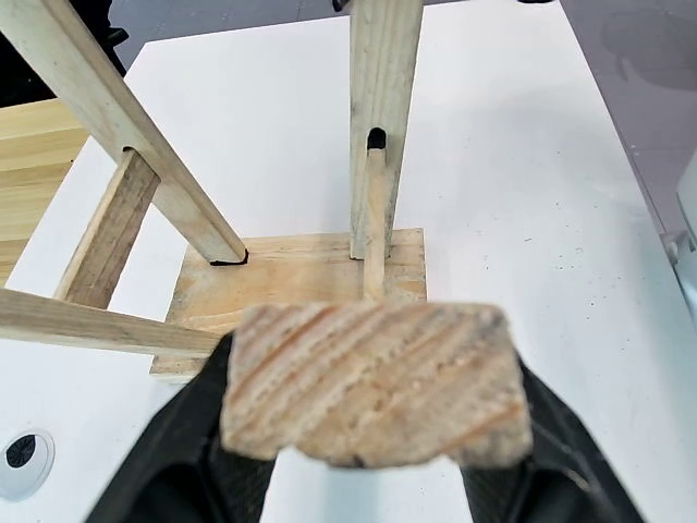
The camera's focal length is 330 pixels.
Find the distance between the surface at (x=66, y=499) and the camera.
A: 446 millimetres
B: 256 millimetres
B
From this vantage point, how far off is the surface at (x=181, y=318)?
A: 286 millimetres
B: 585 millimetres
A
closer one? the surface at (x=312, y=214) / the surface at (x=454, y=274)
A: the surface at (x=454, y=274)
B: the surface at (x=312, y=214)
A
Please report the distance between the lens and the surface at (x=607, y=149).
A: 187 millimetres
B: 350 millimetres
C: 656 millimetres
D: 1229 millimetres
B
